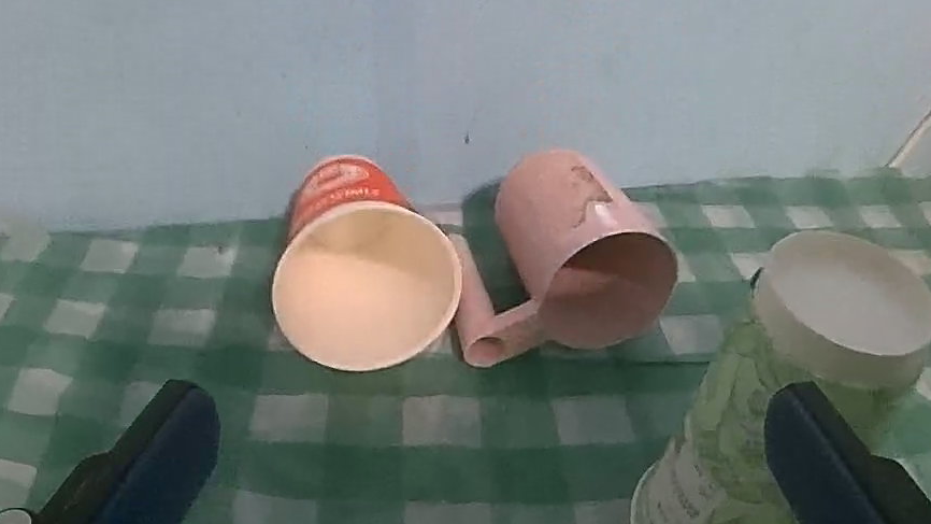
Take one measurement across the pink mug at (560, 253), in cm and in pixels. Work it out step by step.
True span ≈ 10.9 cm
Endpoints: (544, 152), (575, 348)
Span in pixels = √((575 - 544)² + (348 - 152)²) = 198 px
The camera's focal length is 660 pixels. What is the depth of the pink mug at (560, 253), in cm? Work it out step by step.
Distance from the camera = focal length · true span / span in pixels = 660 · 10.9 / 198 = 36.3 cm
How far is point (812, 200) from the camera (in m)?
0.479
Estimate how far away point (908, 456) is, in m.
0.268
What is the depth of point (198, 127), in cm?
38.7
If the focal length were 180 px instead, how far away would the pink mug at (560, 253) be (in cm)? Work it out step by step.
Distance from the camera = focal length · true span / span in pixels = 180 · 10.9 / 198 = 9.9 cm
